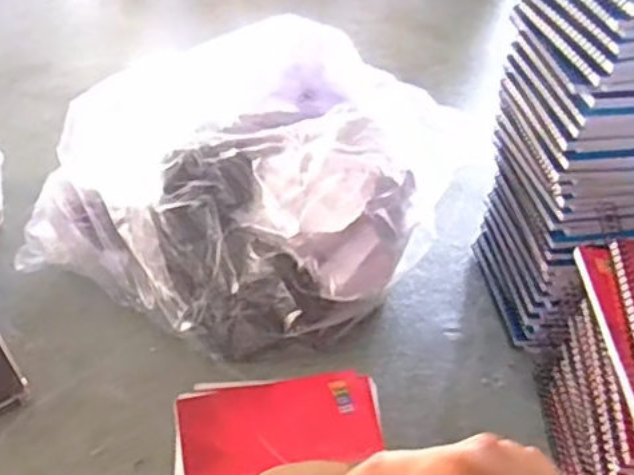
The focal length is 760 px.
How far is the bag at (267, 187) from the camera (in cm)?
63.4
